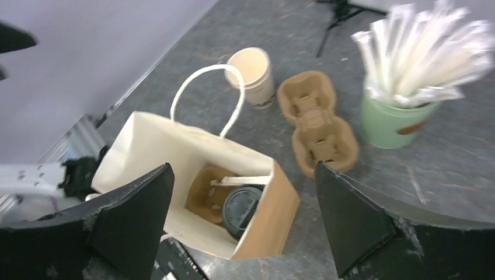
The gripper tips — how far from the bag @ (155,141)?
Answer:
27.5cm
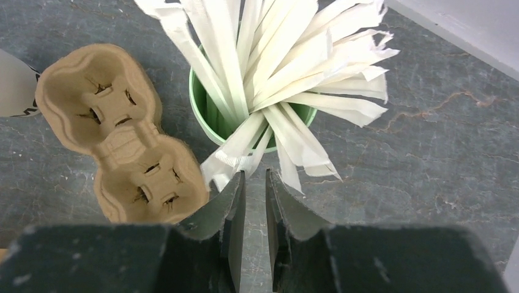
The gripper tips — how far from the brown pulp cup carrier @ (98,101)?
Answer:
25.6cm
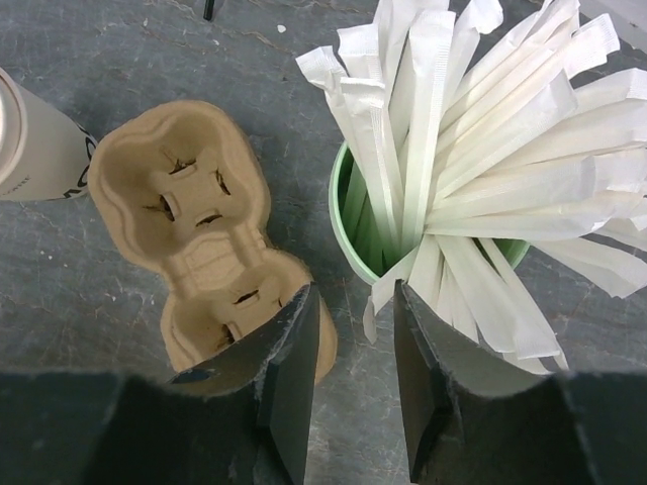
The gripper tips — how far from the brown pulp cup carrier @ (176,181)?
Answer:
23.4cm
